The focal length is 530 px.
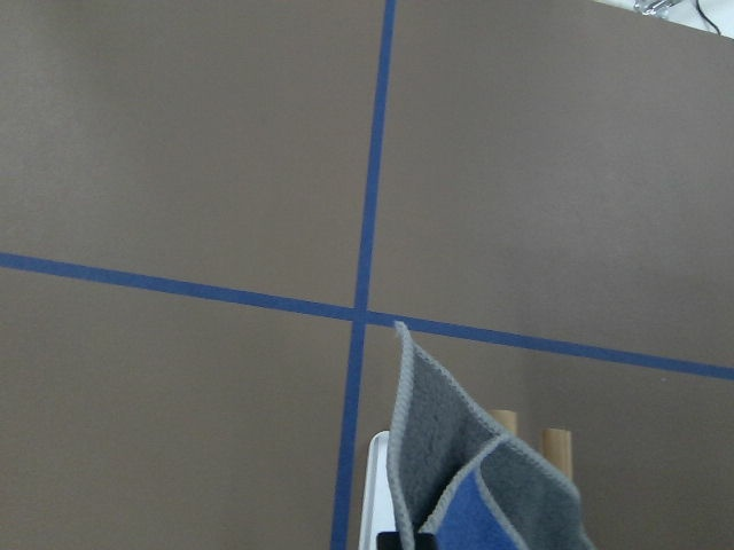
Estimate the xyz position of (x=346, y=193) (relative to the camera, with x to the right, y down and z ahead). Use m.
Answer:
(-0.017, -0.068, 0.427)

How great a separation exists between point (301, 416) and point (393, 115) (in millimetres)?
268

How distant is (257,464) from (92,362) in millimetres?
125

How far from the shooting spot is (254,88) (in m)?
0.45

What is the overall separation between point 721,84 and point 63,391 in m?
0.68

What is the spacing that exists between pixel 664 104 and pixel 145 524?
58.4 centimetres

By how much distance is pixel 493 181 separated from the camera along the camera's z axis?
18.11 inches

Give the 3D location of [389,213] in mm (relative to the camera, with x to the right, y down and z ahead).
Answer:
(17, -52, 428)

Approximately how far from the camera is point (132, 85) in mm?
425

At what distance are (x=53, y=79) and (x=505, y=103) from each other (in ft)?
1.25

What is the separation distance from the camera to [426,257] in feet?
1.38

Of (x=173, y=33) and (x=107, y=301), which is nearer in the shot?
(x=107, y=301)

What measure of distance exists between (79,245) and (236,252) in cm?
10.6

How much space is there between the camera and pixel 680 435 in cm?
40.6

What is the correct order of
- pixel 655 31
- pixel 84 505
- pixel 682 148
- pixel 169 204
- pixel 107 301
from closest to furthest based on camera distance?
pixel 84 505, pixel 107 301, pixel 169 204, pixel 682 148, pixel 655 31

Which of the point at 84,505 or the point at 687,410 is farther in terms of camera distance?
the point at 687,410

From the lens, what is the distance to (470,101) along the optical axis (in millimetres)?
489

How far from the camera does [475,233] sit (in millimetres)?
437

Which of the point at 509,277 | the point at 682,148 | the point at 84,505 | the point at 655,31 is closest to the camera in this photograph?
the point at 84,505

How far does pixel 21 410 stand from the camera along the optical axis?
32.5 cm

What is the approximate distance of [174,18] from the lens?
1.500 feet

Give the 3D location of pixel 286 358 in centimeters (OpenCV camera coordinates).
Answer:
(-5.6, 5.5, 36.9)

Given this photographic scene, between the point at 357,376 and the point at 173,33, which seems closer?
the point at 357,376
